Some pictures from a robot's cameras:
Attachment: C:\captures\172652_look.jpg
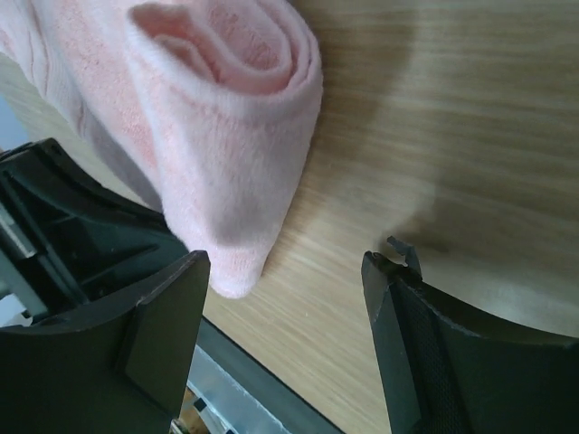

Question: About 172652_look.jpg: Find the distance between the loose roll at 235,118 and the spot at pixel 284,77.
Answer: 0.019 metres

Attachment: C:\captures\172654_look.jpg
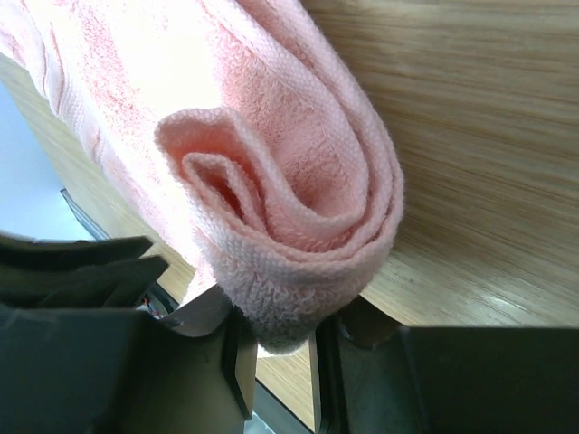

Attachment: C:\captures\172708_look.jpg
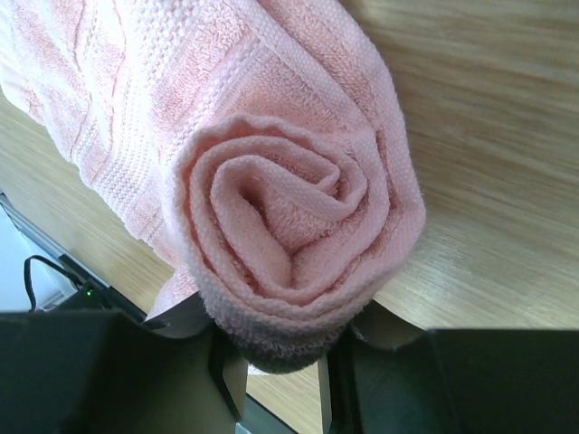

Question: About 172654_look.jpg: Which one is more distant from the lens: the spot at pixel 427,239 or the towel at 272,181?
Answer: the spot at pixel 427,239

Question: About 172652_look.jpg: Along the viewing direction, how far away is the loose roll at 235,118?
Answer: 0.104 metres

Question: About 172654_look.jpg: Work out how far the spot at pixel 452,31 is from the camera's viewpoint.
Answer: 0.081 metres

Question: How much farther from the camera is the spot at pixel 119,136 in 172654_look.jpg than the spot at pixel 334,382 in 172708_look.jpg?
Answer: 0.109 metres

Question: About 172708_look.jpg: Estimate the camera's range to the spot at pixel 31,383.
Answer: 0.031 metres

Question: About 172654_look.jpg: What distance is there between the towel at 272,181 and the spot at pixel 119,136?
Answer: 0.131 metres

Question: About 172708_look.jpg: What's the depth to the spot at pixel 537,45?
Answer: 0.082 metres

